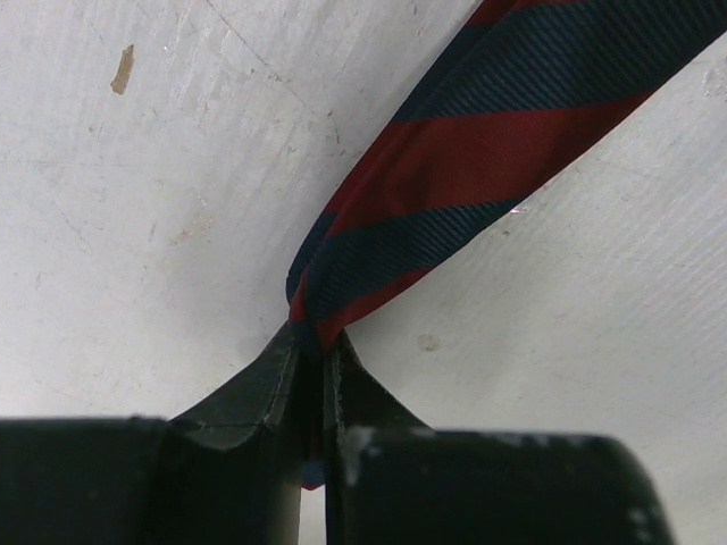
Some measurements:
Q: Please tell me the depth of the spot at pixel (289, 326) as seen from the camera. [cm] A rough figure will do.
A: Estimated at 13 cm.
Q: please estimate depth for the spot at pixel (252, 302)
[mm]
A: About 147 mm from the camera.
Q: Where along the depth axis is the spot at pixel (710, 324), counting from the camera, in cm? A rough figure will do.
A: Roughly 14 cm from the viewpoint.
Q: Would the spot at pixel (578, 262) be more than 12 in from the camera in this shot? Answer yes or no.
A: No
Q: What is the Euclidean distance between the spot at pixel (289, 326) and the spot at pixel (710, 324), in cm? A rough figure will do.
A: roughly 12 cm
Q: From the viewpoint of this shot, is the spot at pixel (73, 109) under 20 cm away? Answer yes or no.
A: Yes
